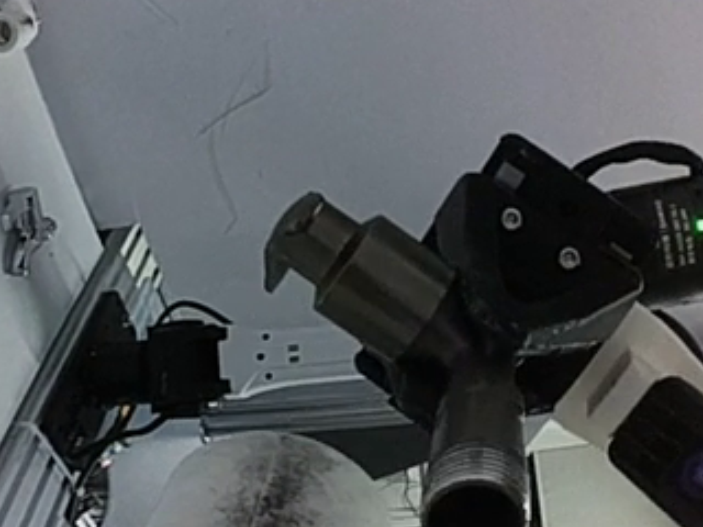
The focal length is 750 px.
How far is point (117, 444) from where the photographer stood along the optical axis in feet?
2.308

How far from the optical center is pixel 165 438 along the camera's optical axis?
86.3cm

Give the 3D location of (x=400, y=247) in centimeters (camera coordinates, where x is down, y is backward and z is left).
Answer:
(-0.4, -18.0, -1.2)

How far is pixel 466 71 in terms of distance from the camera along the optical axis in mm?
692

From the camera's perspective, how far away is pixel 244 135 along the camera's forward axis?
745mm

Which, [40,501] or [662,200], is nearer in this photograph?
[662,200]

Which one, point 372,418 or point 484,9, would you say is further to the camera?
point 372,418

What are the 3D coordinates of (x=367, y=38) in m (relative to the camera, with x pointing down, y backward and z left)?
(-0.210, -0.679, -0.017)

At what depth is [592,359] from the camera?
0.775ft

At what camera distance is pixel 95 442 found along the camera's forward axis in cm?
66.3

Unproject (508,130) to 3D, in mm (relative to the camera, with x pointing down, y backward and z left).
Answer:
(-130, -723, -157)

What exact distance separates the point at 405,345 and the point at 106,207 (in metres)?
0.694

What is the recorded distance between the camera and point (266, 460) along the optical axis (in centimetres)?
10.4

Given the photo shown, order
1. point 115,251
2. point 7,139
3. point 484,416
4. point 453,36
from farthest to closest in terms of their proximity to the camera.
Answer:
1. point 115,251
2. point 453,36
3. point 7,139
4. point 484,416

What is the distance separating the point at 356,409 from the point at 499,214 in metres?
0.723

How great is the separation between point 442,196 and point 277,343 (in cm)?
25.1

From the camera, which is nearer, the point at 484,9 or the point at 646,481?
the point at 646,481

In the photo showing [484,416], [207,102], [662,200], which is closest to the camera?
[484,416]

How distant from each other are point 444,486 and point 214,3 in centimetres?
61.7

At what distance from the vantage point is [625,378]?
0.777 ft

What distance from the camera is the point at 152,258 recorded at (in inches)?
34.11

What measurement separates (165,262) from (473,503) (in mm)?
755

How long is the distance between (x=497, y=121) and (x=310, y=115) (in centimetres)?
18.5
